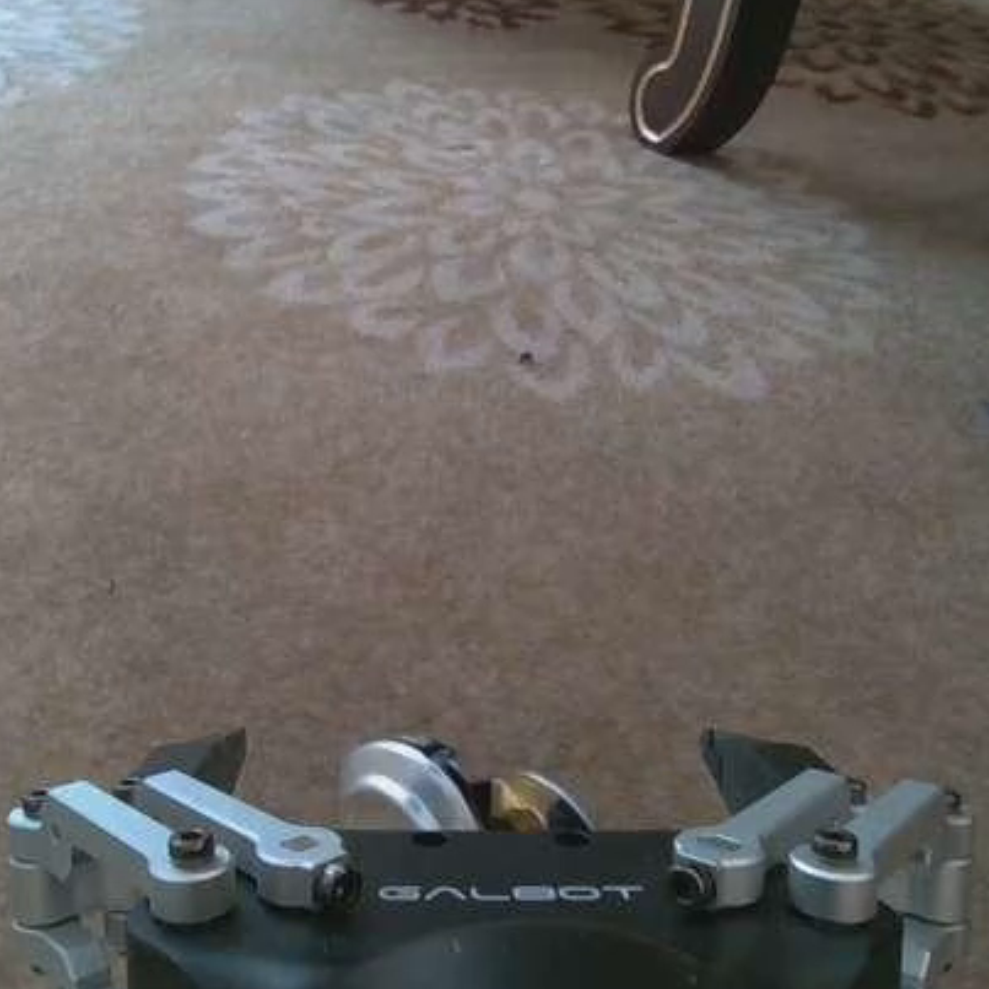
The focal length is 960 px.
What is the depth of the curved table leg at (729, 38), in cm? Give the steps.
Real size ~ 8.1 cm
Edge pixels: (672, 16), (780, 58)
Apparent size = sqrt((780 - 672)**2 + (58 - 16)**2) = 116 px
Depth = focal length * real size / apparent size = 960 * 8.1 / 116 = 67.0 cm
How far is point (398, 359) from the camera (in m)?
0.471
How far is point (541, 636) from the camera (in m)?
0.345
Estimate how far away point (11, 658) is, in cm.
31.4
